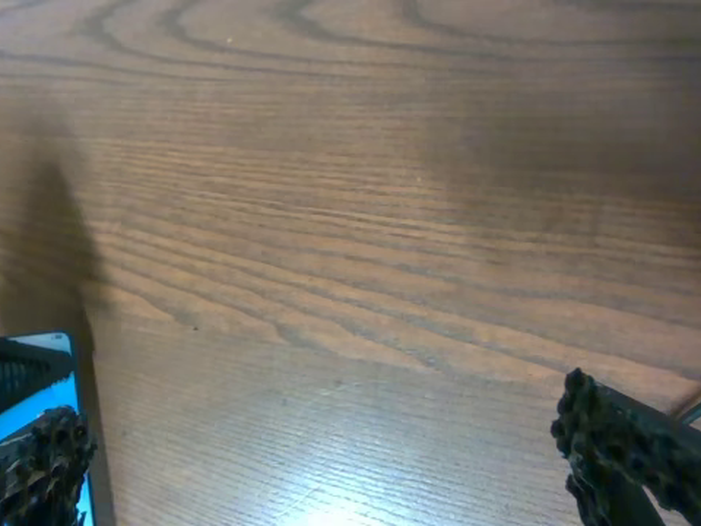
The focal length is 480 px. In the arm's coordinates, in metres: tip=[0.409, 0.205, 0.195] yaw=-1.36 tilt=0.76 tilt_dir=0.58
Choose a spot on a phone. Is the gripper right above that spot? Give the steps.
Phone: at (60, 395)
Where the gripper would land: (415, 406)
Gap right in the picture: about -0.243 m
Gap up in the picture: about 0.003 m
Picture right, in the arm's axes = (cos(yaw), sin(yaw)) = (cos(-1.36), sin(-1.36)) = (0.209, -0.978)
Picture up, in the arm's axes = (-sin(yaw), cos(yaw)) = (0.978, 0.209)
Move = gap right * picture right + gap up * picture up = -0.243 * (0.209, -0.978) + 0.003 * (0.978, 0.209) = (-0.048, 0.238) m
Goal = tip + move = (0.409, 0.205) + (-0.048, 0.238) = (0.361, 0.443) m
Distance to move = sqrt((-0.048)^2 + 0.238^2) = 0.243 m
Lined up (within 0.02 m)? 0.243 >= 0.02, so no
